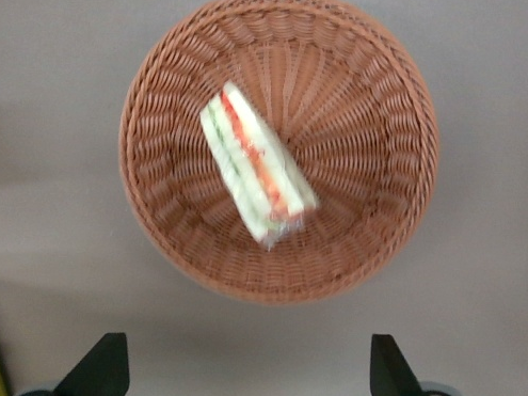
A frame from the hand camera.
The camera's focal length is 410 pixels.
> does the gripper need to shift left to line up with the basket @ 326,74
no
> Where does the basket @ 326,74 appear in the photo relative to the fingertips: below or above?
In the photo, the basket @ 326,74 is above the fingertips.
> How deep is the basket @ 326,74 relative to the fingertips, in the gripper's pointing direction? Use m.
Something like 0.259 m.
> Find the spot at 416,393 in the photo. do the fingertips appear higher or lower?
In the photo, the fingertips appear higher than the spot at 416,393.
